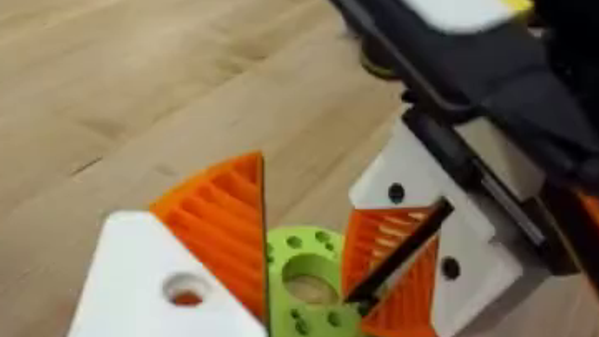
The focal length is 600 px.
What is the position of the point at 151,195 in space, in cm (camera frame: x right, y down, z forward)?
(-10.3, 1.8, 41.6)

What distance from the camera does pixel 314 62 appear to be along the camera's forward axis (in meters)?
0.600

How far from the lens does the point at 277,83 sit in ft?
1.830

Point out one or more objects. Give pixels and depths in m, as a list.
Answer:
- disc [309,294]: 0.367 m

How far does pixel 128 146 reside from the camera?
45.3cm

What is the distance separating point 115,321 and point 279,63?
50.7 centimetres

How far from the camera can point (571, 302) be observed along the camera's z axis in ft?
1.307

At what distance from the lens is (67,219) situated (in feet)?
1.267

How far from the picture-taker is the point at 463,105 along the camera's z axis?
0.134 m

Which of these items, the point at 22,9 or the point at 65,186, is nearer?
the point at 65,186

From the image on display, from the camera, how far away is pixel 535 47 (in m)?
0.137

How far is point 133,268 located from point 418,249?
0.679 feet

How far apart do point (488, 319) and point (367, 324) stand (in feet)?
0.212

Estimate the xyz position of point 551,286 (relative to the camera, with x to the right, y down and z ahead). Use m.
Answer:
(0.164, 0.076, 0.408)

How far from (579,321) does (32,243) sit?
34.2 centimetres

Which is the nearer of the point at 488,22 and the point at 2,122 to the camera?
the point at 488,22

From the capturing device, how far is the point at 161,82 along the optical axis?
53.1 centimetres

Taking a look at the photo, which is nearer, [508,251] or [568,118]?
[568,118]
